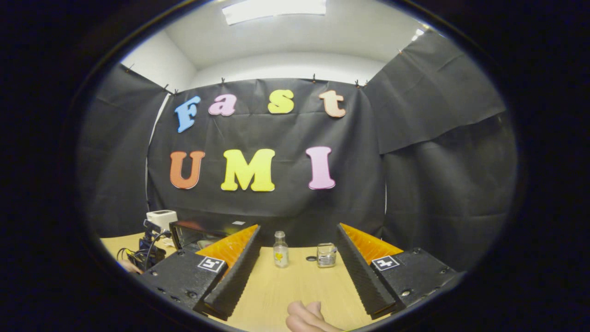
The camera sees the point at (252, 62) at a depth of 117.8 cm.
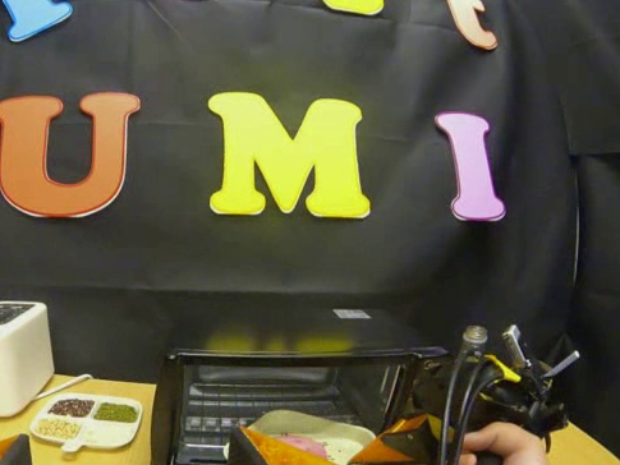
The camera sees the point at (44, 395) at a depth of 48.7 cm.
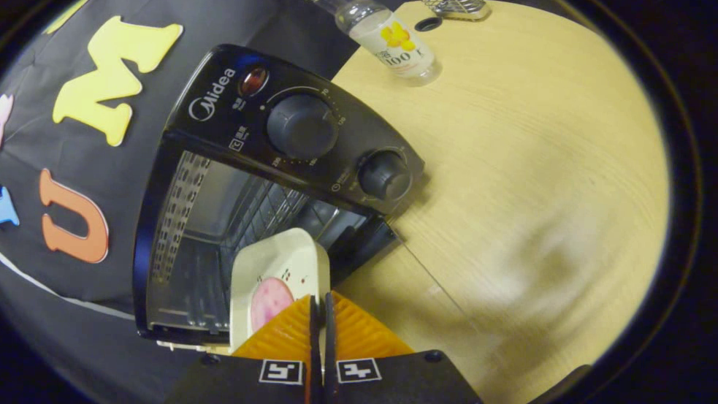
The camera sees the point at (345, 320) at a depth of 10.8 cm.
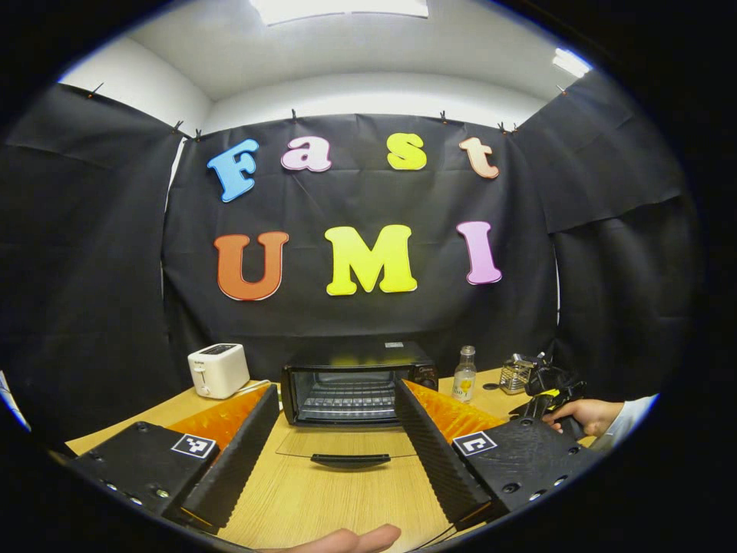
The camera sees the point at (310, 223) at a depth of 90.0 cm.
